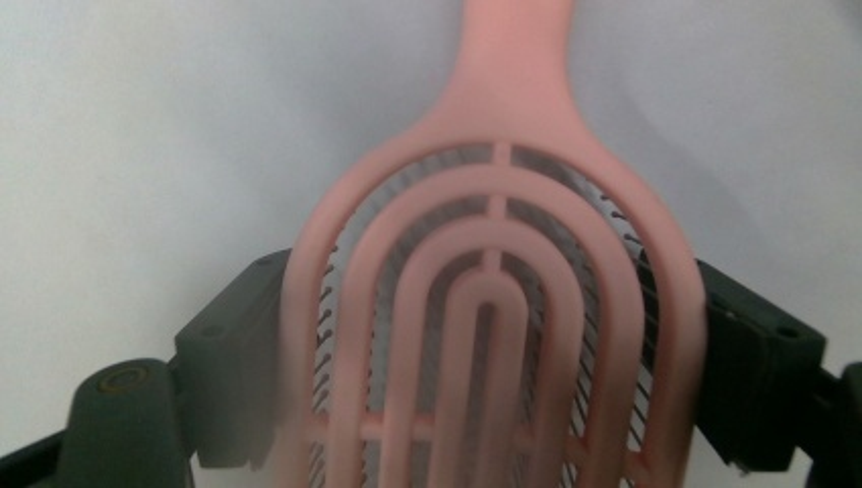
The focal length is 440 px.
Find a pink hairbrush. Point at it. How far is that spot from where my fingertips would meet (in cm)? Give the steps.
Where the fingertips would meet: pixel (465, 268), depth ≈ 11.2 cm
Pink hairbrush: pixel (468, 381), depth ≈ 7.1 cm
Forward = object depth - fingertip depth = 7.1 - 11.2 = -4.1 cm
Right of the fingertips ≈ -0.3 cm
Down from the fingertips ≈ 1.6 cm
Distance = √(forward² + right² + down²) = √((-4.1)² + (-0.3)² + 1.6²) = 4.4 cm
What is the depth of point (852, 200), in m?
0.097
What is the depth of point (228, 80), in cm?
11.3
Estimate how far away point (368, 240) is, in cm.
7.2
